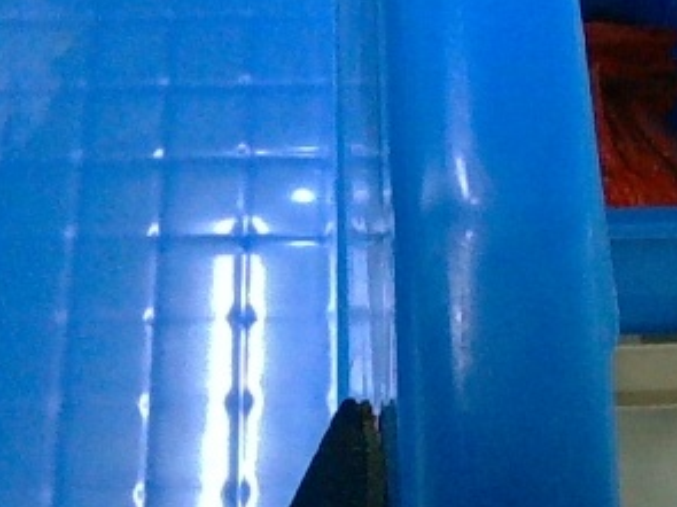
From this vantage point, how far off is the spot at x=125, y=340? Close to 230 mm.
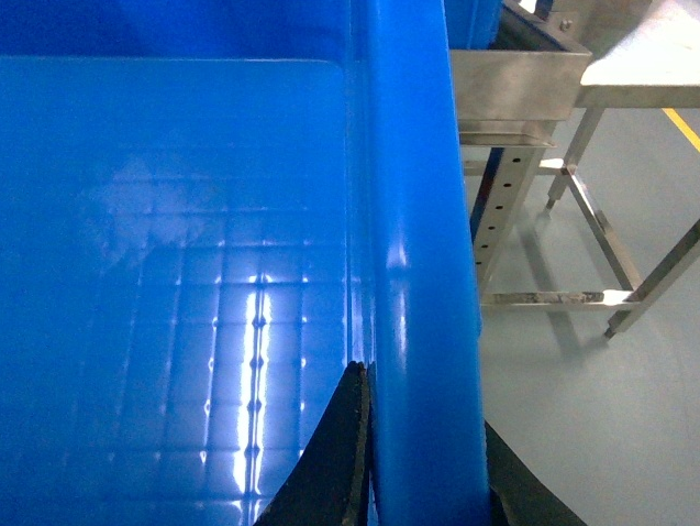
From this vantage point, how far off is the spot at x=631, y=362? Close to 1164 mm.
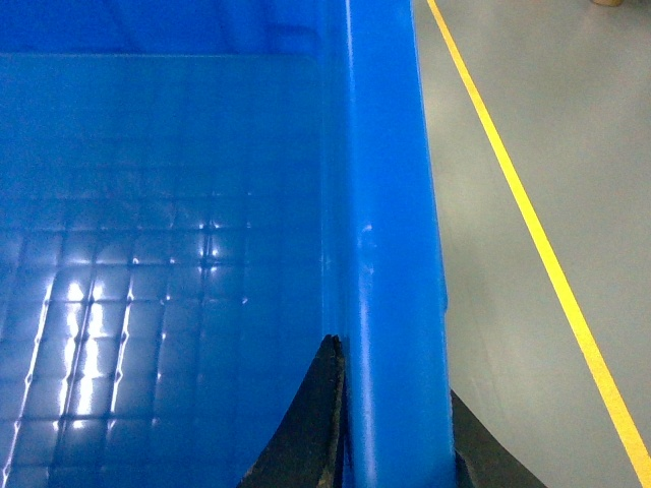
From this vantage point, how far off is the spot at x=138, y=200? Close to 245 mm.
